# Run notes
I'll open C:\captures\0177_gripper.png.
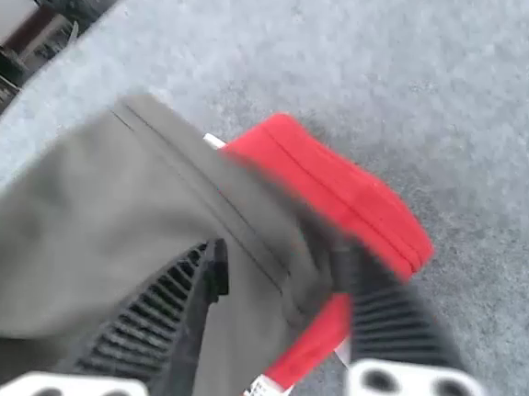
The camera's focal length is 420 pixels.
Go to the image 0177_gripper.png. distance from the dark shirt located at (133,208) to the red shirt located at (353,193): 12.1 cm
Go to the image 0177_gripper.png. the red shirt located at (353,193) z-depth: 23.6 cm
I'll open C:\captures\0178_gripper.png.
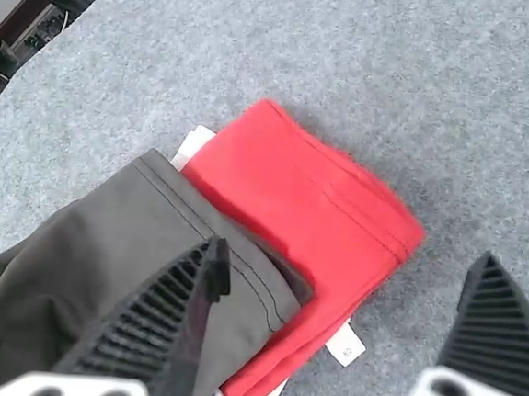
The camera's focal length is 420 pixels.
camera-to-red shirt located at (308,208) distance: 23.3 cm
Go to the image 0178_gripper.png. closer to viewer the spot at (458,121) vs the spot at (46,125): The spot at (458,121)
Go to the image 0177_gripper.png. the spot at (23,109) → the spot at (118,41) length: 11.0 cm
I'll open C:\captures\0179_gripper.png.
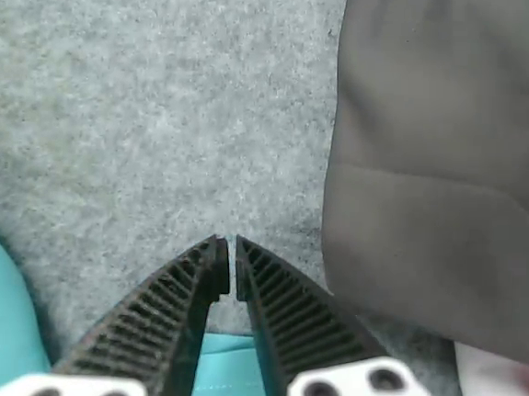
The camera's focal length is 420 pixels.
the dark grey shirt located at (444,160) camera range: 12.6 cm
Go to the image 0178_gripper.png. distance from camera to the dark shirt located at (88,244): 25.8 cm
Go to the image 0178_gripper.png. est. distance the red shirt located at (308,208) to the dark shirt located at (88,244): 13.8 cm
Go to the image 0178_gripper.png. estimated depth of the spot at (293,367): 21.0 cm
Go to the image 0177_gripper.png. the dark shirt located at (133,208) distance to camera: 17.9 cm
